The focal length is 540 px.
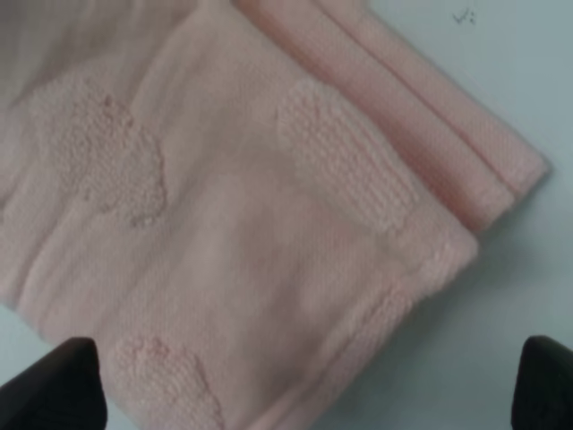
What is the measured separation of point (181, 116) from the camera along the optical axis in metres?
0.145

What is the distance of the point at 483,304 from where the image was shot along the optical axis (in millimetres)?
147

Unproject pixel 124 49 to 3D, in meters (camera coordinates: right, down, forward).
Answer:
(-0.043, -0.044, 0.144)

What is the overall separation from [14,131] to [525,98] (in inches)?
5.32

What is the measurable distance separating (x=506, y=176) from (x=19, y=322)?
0.156 metres

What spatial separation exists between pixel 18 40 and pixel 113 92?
2.9 centimetres

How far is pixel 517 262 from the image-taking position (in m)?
0.143

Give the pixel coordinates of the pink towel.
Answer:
[233, 232]

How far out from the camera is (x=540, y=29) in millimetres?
127

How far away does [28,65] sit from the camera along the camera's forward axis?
0.489ft

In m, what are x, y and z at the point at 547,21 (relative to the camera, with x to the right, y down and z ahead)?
(0.059, -0.045, 0.126)

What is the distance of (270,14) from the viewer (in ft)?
0.454

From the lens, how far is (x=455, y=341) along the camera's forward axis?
0.499 ft

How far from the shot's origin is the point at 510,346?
0.489 ft

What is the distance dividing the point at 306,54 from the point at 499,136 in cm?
5.2
